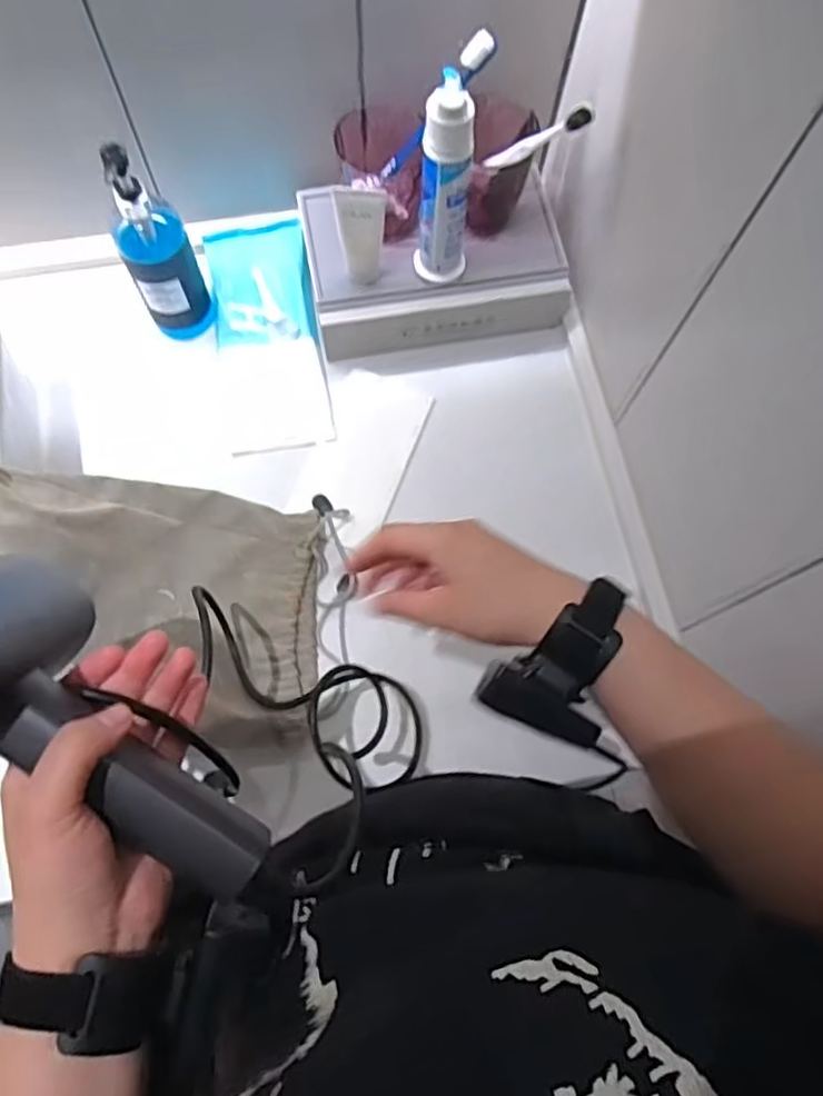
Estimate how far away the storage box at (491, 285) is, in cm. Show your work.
Endpoints: (312, 278), (561, 238)
True size ≈ 25.2 cm
Apparent size = √((561 − 312)² + (278 − 238)²) = 252 px
Focal length ≈ 720 px
Distance from the camera = focal length × true size ÷ apparent size = 720 × 25.2 ÷ 252 = 72.0 cm
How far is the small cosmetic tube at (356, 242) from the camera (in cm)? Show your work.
Endpoints: (359, 188), (359, 285)
True size ≈ 8.6 cm
Apparent size = 285 − 188 = 97 px
Distance from the camera = focal length × true size ÷ apparent size = 720 × 8.6 ÷ 97 = 63.8 cm
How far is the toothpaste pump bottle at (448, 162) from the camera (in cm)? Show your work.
Endpoints: (453, 67), (438, 285)
True size ≈ 18.4 cm
Apparent size = √((453 − 438)² + (285 − 67)²) = 219 px
Distance from the camera = focal length × true size ÷ apparent size = 720 × 18.4 ÷ 219 = 60.5 cm
